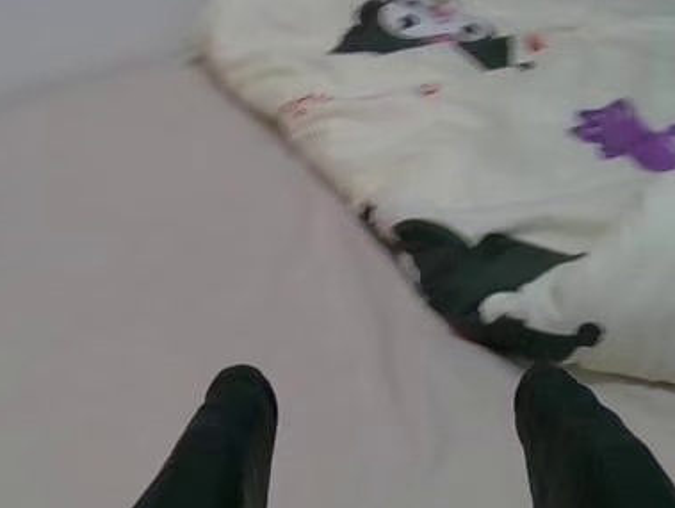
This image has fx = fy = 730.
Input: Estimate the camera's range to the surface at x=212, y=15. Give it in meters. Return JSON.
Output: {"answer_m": 0.82}
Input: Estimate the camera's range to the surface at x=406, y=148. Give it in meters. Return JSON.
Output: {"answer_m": 0.61}
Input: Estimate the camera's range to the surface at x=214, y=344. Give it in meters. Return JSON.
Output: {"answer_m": 0.53}
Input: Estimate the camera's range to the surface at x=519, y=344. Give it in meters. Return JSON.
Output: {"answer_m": 0.49}
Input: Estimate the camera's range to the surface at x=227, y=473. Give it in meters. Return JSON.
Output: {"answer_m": 0.08}
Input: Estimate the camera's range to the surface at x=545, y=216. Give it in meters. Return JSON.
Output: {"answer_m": 0.54}
